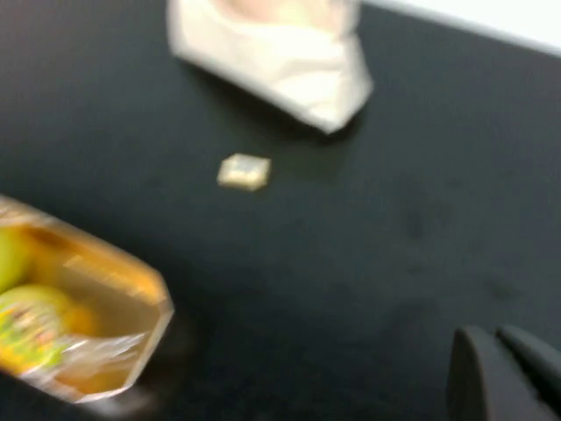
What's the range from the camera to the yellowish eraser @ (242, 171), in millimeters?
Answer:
About 479 millimeters
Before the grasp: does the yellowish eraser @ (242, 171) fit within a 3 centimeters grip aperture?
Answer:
Nope
